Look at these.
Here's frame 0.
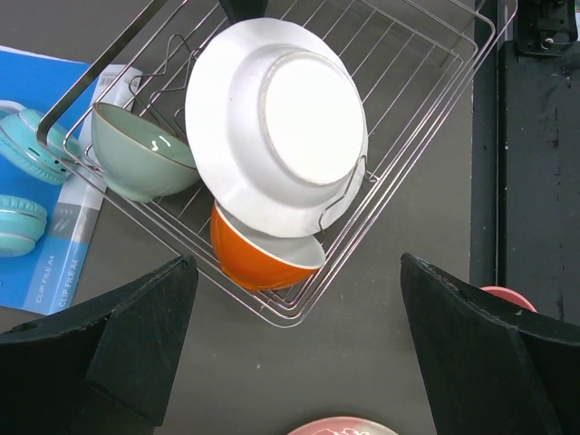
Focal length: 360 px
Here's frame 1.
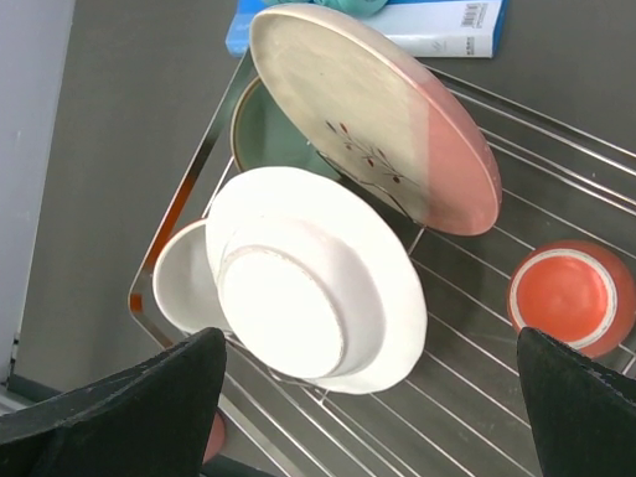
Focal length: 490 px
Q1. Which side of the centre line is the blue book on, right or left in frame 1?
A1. right

